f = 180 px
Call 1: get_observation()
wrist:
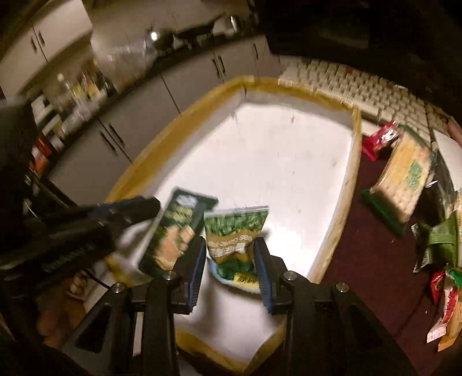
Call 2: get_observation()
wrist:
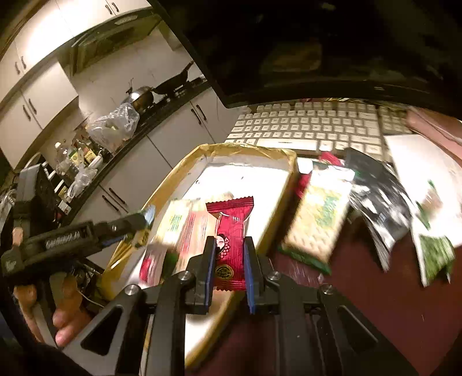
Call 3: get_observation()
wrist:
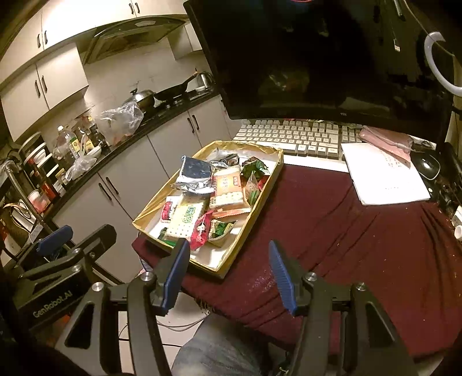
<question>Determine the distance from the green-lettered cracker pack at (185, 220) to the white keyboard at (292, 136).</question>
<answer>321 millimeters.</answer>
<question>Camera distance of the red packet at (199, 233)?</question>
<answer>245 millimeters.</answer>
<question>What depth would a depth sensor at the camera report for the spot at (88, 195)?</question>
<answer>734 millimeters.</answer>
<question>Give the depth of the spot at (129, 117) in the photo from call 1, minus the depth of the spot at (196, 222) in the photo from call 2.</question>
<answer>492 millimeters.</answer>
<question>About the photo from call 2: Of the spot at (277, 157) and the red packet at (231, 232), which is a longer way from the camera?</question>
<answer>The spot at (277, 157).</answer>
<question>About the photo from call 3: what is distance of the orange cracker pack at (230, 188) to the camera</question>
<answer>302 millimeters.</answer>
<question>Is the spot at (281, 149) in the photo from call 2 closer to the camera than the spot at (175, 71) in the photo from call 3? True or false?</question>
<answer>True.</answer>
